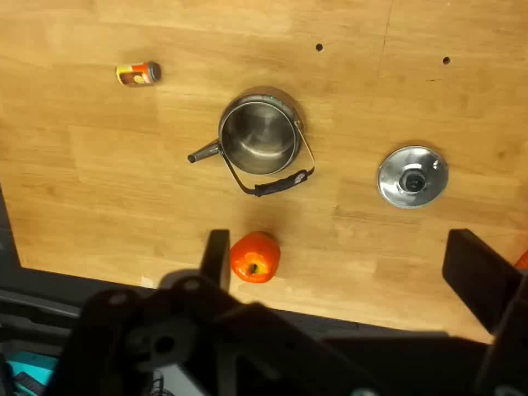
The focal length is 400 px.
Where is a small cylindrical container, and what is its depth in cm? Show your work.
Position in the image: (138, 74)
Edges: (117, 76), (161, 71)
Size in the image = sqrt((161 - 117)^2 + (76 - 71)^2) = 44 px
True size: about 6.1 cm
Distance = focal length * true size / size in the image = 400 * 6.1 / 44 = 55.5 cm
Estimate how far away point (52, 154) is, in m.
0.665
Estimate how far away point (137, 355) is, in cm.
10.7
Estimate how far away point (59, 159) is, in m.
0.669
